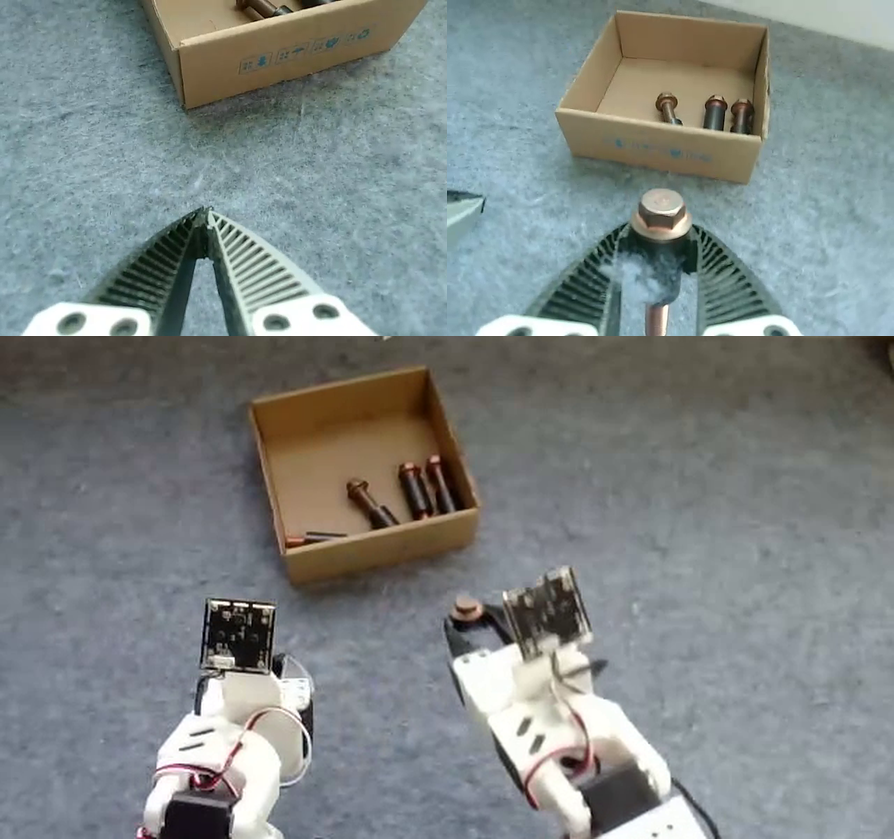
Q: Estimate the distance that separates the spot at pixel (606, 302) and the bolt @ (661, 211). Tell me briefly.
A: That's roughly 32 millimeters.
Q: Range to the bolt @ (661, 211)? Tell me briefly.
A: Close to 104 millimeters.
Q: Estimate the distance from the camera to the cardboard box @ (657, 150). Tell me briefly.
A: It's 242 millimeters away.
